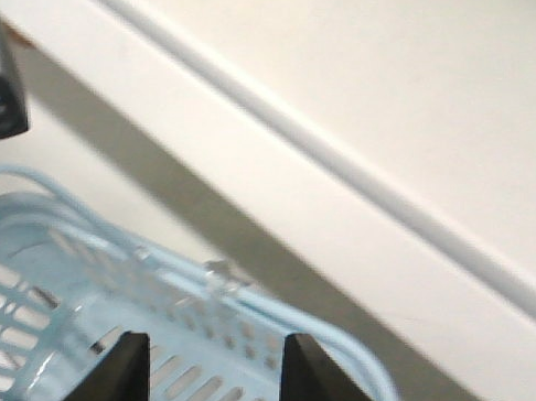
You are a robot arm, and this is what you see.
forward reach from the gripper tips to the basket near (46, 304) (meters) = 0.27
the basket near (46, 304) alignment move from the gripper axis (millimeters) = left: 130, down: 130
